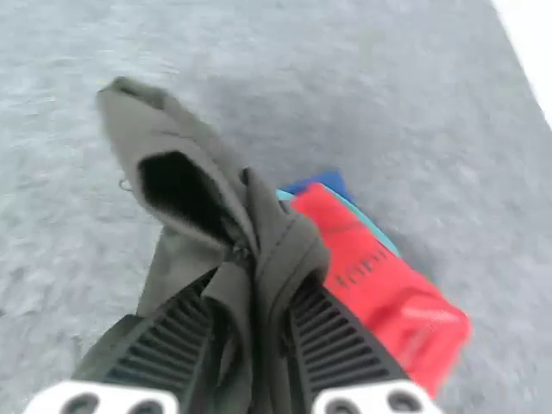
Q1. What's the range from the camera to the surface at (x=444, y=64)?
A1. 16.8 inches

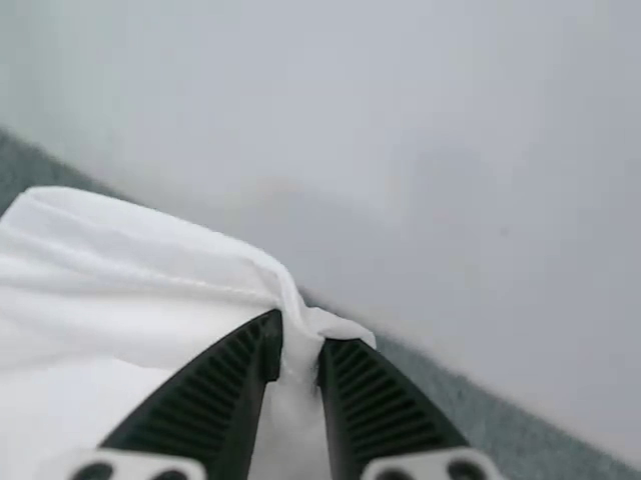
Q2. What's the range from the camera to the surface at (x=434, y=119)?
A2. 9.3 inches

